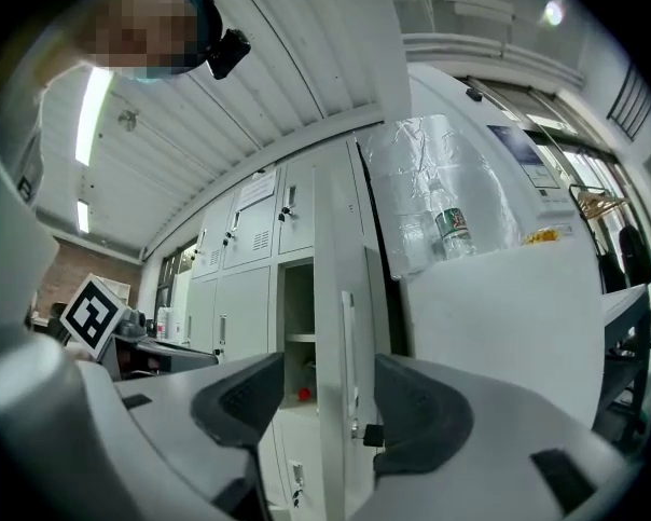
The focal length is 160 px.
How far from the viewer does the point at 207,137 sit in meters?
1.234

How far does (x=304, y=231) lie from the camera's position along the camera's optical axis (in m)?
0.474

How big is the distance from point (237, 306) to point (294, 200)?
0.406 meters

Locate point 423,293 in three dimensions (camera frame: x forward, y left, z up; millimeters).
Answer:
(242, -162, -54)

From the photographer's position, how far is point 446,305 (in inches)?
8.64

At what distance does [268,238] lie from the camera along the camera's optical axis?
0.525 m

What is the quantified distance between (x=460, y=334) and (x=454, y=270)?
10.7 centimetres

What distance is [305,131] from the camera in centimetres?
128.3

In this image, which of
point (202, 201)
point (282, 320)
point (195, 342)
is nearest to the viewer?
point (282, 320)

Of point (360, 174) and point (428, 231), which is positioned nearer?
point (428, 231)

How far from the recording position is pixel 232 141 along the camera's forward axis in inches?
52.94

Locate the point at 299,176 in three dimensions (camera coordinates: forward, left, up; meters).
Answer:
(0.572, 0.099, 0.315)

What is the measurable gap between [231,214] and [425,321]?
813mm

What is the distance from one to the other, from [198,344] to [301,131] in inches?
69.61

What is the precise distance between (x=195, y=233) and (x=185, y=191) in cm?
63.9

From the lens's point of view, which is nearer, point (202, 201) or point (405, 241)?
point (405, 241)

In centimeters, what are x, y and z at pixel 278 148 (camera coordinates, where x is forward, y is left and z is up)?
(134.2, 43.8, 105.1)

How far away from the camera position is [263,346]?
1.335 ft

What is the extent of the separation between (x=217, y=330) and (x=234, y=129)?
5.747ft

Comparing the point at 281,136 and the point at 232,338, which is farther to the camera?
the point at 281,136

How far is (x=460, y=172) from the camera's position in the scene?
390mm

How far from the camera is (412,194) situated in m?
0.432

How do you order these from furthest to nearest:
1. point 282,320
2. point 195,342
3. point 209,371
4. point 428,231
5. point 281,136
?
point 281,136 → point 195,342 → point 282,320 → point 428,231 → point 209,371
